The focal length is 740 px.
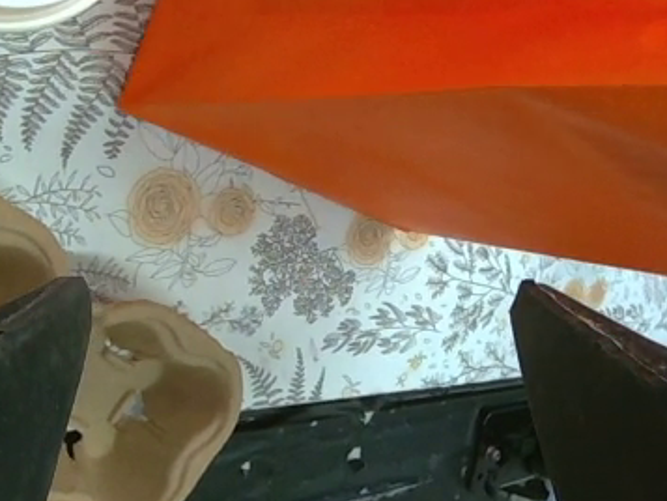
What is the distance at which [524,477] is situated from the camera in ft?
2.064

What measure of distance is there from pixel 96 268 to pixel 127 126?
69 mm

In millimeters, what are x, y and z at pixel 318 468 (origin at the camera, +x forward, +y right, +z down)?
(483, -10, 141)

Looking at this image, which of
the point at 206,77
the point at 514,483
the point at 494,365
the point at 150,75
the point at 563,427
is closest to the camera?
the point at 563,427

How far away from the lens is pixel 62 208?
0.327m

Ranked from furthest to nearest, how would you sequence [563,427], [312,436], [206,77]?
[312,436], [206,77], [563,427]

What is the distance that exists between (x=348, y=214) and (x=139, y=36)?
0.548 ft

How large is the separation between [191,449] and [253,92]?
18.1 centimetres

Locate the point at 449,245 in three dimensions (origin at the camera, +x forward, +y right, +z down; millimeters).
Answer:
(512, 80, -4)

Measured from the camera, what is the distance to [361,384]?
0.487 meters

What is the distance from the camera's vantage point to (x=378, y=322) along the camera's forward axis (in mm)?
484

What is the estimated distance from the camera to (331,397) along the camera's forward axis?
0.472 meters

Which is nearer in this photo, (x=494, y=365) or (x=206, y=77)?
(x=206, y=77)

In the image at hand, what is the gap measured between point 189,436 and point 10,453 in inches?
10.08

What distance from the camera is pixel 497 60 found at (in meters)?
0.203

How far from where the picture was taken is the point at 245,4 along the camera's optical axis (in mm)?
295

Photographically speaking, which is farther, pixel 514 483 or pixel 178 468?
pixel 514 483

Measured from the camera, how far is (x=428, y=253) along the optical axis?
1.640ft

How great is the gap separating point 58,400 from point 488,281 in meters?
0.452

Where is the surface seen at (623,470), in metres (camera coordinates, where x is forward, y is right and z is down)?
(0.102, 0.039, 0.030)

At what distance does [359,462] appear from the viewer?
19.79 inches
